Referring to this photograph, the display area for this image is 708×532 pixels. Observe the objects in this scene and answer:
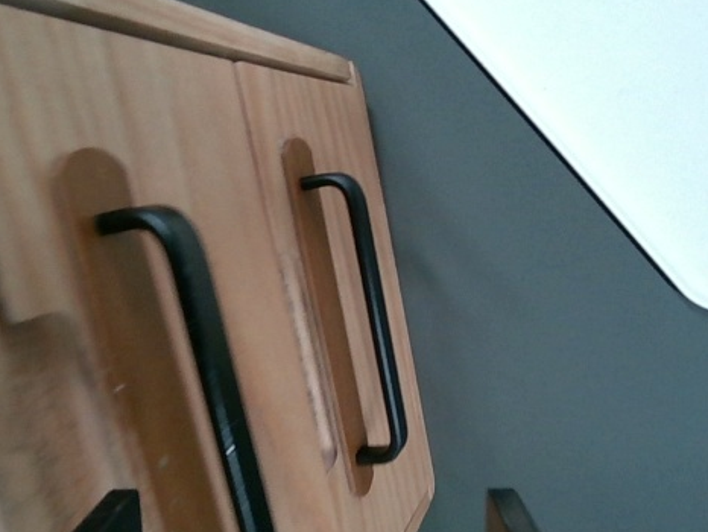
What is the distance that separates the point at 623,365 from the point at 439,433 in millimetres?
145

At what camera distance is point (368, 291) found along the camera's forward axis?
31.7cm

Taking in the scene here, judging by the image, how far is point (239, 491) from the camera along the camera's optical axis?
17.1 cm

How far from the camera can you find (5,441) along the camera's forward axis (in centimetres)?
14.0

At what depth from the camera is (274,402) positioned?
25.4cm

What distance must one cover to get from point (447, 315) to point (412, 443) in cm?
9.7

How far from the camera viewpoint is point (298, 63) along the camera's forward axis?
0.33 meters

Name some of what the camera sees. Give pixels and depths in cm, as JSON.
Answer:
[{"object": "cream tray", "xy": [643, 87], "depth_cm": 35.9}]

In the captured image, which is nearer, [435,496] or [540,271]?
[540,271]

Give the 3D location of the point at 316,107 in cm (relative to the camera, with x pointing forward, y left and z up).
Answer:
(34.7, 2.2, 9.2)

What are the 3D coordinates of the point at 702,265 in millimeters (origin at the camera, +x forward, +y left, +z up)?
(364, -216, 0)

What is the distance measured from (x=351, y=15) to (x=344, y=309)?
215 mm

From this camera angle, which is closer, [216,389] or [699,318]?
[216,389]

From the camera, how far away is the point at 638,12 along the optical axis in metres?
0.35

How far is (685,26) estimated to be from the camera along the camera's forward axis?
345mm

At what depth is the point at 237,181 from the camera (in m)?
0.26

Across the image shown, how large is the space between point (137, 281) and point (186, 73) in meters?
0.09

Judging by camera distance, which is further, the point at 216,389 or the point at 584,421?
the point at 584,421
